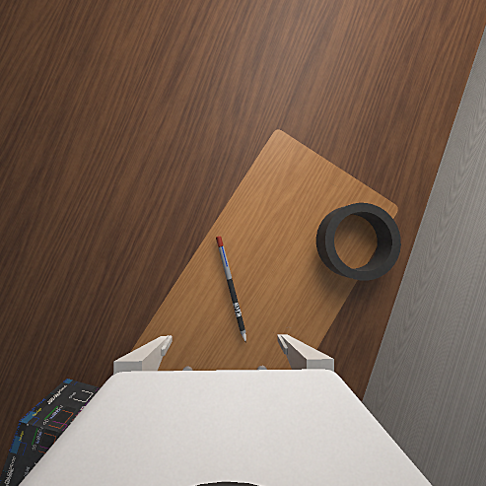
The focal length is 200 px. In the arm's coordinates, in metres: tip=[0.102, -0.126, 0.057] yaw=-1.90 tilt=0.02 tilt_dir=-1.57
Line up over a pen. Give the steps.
Pen: pixel (231, 287)
Where the gripper would land: (222, 293)
Error right in the image ≈ 0.011 m
Error up in the image ≈ 0.010 m
Image right, in the arm's axes = (cos(yaw), sin(yaw)) = (cos(-1.90), sin(-1.90)) = (-0.323, -0.946)
Image up, in the arm's axes = (-sin(yaw), cos(yaw)) = (0.946, -0.323)
Move = error right × image right + error up × image up = 0.011 × (-0.323, -0.946) + 0.010 × (0.946, -0.323) = (0.006, -0.014) m
Goal = tip + move = (0.102, -0.126) + (0.006, -0.014) = (0.108, -0.140) m
Distance to move = √(0.006² + (-0.014)²) = 0.015 m
Lined up before the move (within 0.02 m)? 0.015 < 0.02, so yes
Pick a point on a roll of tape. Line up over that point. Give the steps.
Roll of tape: pixel (383, 238)
Where the gripper would land: (222, 293)
Error right in the image ≈ 0.217 m
Error up in the image ≈ 0.074 m
Image right, in the arm's axes = (cos(yaw), sin(yaw)) = (cos(-1.90), sin(-1.90)) = (-0.323, -0.946)
Image up, in the arm's axes = (-sin(yaw), cos(yaw)) = (0.946, -0.323)
Move = error right × image right + error up × image up = 0.217 × (-0.323, -0.946) + 0.074 × (0.946, -0.323) = (0.000, -0.229) m
Goal = tip + move = (0.102, -0.126) + (0.000, -0.229) = (0.102, -0.355) m
Distance to move = √(0.000² + (-0.229)²) = 0.229 m
Lined up before the move (within 0.02 m)? 0.229 ≥ 0.02, so no
